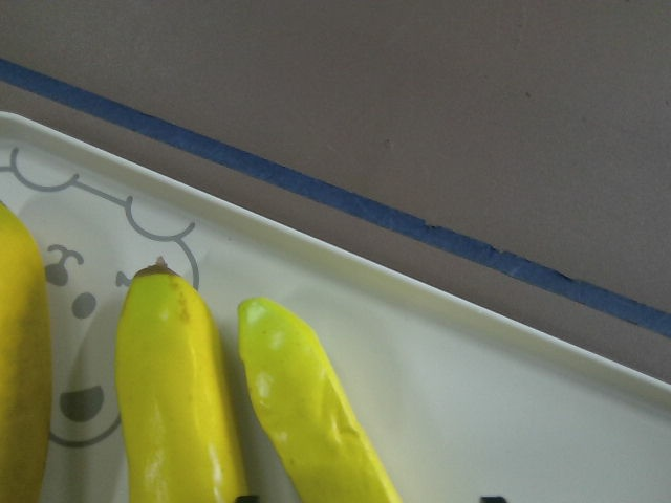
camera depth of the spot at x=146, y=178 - 205 millimetres.
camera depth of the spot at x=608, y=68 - 232 millimetres.
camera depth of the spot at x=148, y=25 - 228 millimetres.
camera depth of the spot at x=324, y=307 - 201 millimetres.
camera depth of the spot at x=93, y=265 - 201 millimetres.
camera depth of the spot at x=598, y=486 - 189 millimetres.
